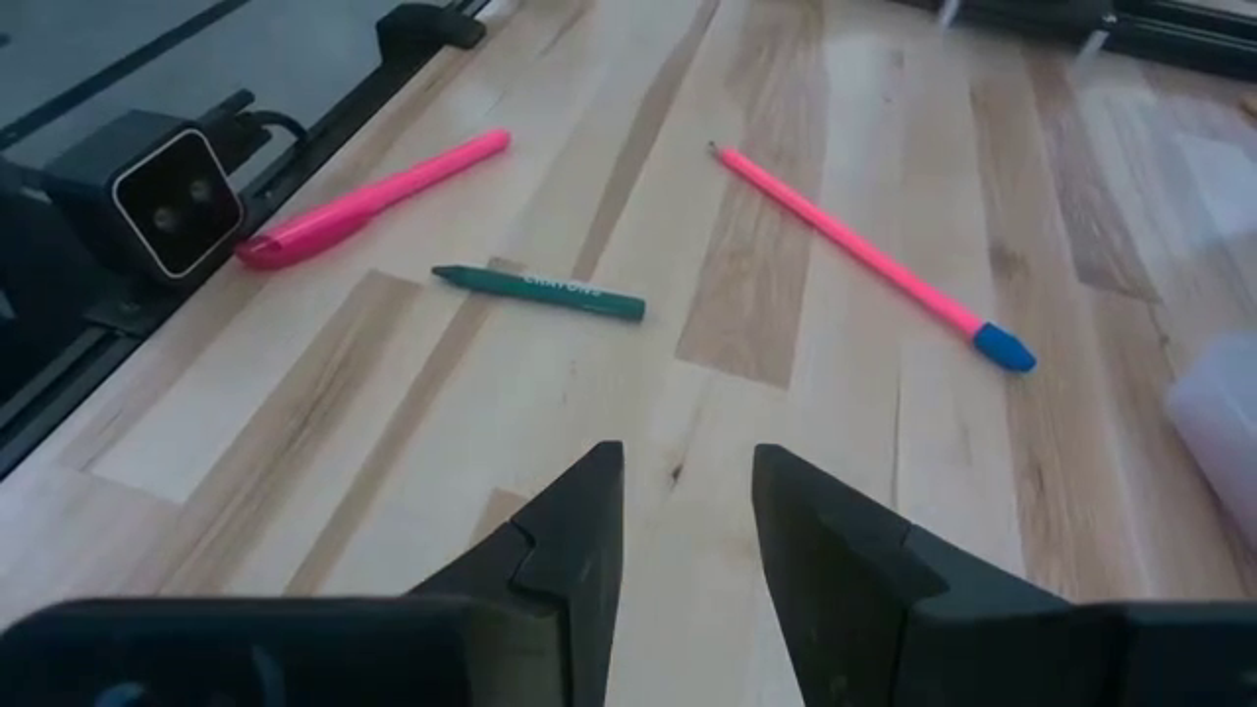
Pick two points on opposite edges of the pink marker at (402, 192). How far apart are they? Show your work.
Physical size ≈ 13.3 cm
Opposite edges: (245, 262), (507, 146)
Size in pixels = √((507 - 245)² + (262 - 146)²) = 287 px
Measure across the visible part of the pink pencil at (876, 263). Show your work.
Physical size ≈ 17.9 cm
Opposite edges: (717, 157), (1032, 368)
Size in pixels = √((1032 - 717)² + (368 - 157)²) = 379 px
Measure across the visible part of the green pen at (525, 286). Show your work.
Physical size ≈ 8.9 cm
Opposite edges: (432, 269), (645, 309)
Size in pixels = √((645 - 432)² + (309 - 269)²) = 217 px
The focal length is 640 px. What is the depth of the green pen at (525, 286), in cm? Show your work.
Distance from the camera = focal length · physical size / size in pixels = 640 · 8.9 / 217 = 26.2 cm
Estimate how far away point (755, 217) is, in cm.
31.2
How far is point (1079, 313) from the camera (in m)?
0.295
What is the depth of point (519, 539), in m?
0.070
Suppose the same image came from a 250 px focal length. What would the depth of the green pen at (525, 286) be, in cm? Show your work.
Distance from the camera = focal length · physical size / size in pixels = 250 · 8.9 / 217 = 10.3 cm
